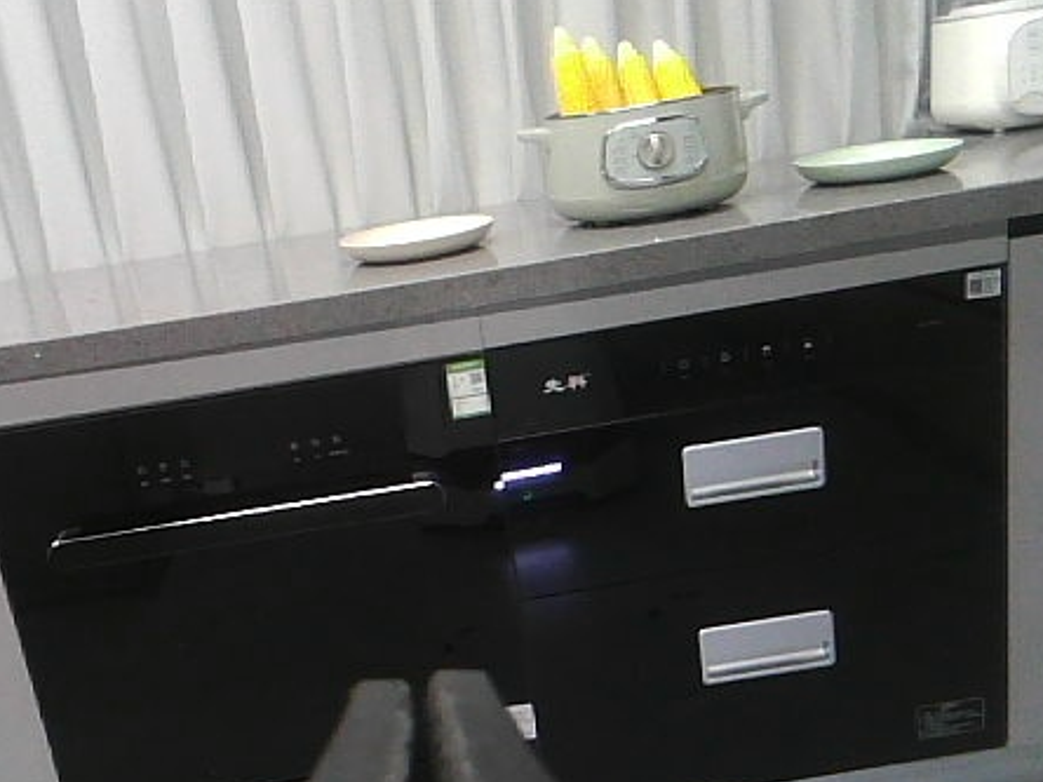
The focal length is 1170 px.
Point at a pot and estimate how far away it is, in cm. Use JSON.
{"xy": [663, 158], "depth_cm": 134.3}
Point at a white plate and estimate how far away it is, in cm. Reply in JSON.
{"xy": [424, 243], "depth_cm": 138.0}
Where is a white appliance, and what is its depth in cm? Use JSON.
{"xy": [1018, 29], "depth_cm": 162.6}
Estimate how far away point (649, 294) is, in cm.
129.7
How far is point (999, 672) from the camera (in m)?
1.481
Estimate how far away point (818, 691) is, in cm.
147.8
